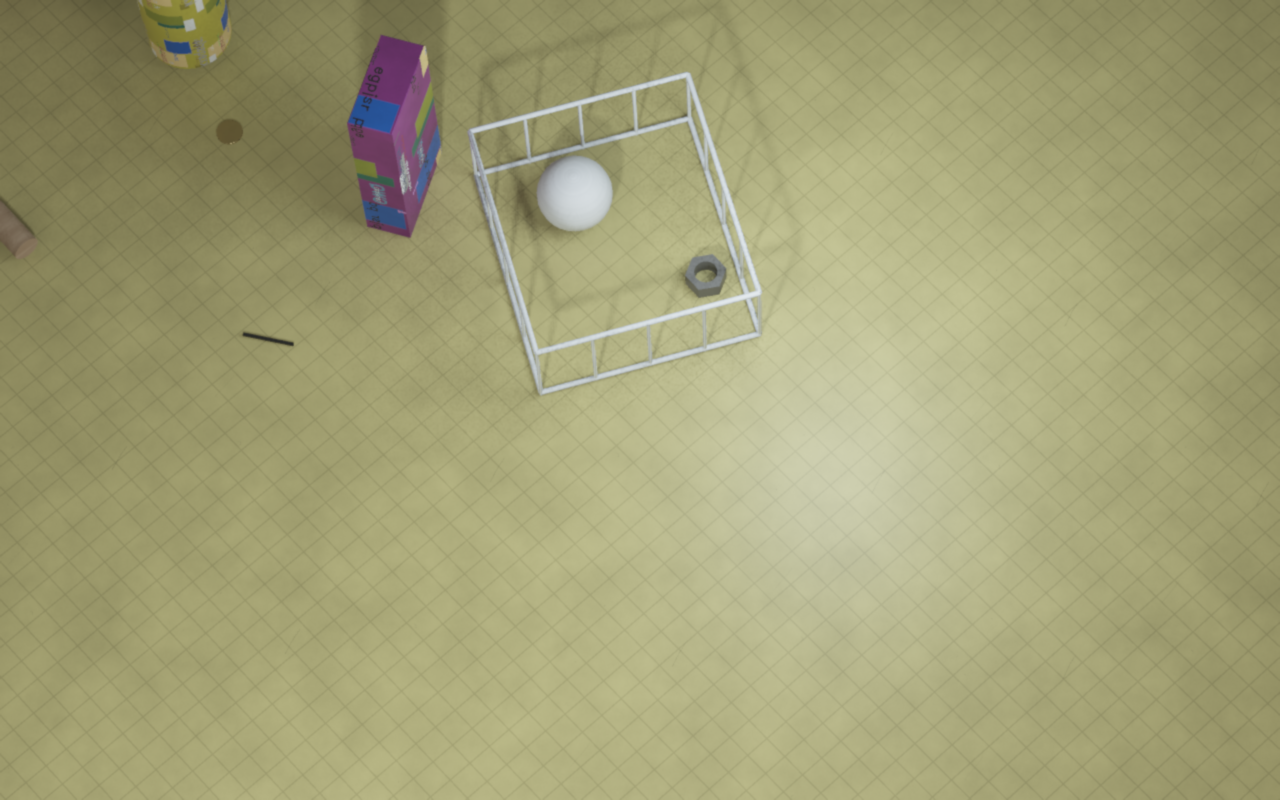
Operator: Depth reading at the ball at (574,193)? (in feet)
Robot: Looks like 12.0 ft.
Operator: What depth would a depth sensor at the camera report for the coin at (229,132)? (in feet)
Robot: About 12.3 ft from the camera.
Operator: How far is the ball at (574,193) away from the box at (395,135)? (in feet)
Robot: That's roughly 0.6 ft.
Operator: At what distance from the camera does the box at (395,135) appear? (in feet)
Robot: I'd estimate 11.6 ft.
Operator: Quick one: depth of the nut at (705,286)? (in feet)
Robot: Close to 12.0 ft.
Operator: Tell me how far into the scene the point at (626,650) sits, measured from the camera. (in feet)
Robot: That's 11.6 ft.
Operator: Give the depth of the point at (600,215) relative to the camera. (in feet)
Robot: Somewhere near 12.0 ft.
